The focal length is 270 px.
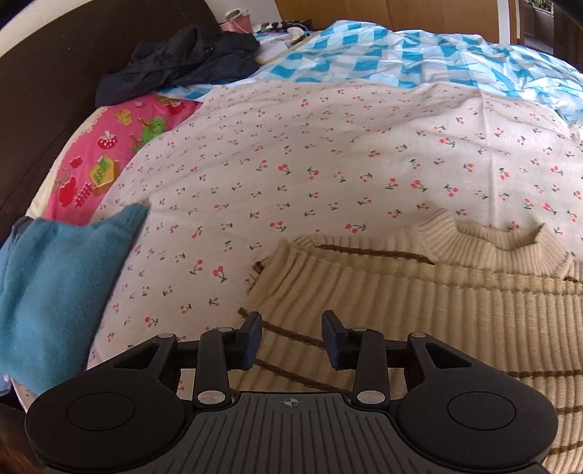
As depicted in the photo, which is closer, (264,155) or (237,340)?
(237,340)

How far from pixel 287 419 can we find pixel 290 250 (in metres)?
0.182

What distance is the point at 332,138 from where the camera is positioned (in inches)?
13.13

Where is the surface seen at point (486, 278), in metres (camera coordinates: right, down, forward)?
(0.150, 0.021, 0.170)

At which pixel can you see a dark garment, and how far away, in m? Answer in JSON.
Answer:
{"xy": [182, 58], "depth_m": 0.524}

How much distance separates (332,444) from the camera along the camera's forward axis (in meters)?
0.042

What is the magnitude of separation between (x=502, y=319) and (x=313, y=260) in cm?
15.9

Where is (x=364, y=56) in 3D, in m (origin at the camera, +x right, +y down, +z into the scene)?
(0.179, -0.479, 0.527)

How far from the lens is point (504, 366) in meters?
0.133

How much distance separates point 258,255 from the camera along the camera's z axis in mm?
259

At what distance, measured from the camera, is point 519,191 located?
0.688ft

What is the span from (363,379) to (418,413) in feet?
0.061

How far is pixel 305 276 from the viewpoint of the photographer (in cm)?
21.3

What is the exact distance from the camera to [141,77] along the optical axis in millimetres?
486

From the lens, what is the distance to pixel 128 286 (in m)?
0.288

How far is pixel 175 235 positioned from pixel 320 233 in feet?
0.563

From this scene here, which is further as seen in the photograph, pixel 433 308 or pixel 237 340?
pixel 433 308

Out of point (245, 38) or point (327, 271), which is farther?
point (245, 38)
